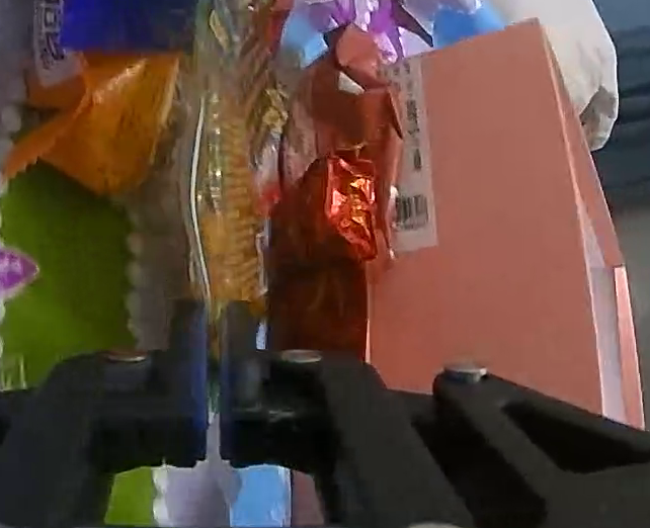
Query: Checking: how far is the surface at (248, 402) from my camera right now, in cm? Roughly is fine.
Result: 11 centimetres
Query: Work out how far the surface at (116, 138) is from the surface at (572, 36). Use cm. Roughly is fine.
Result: 94 centimetres
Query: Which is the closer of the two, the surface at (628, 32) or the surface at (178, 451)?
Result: the surface at (178, 451)
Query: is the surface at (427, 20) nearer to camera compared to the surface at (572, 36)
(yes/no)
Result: yes
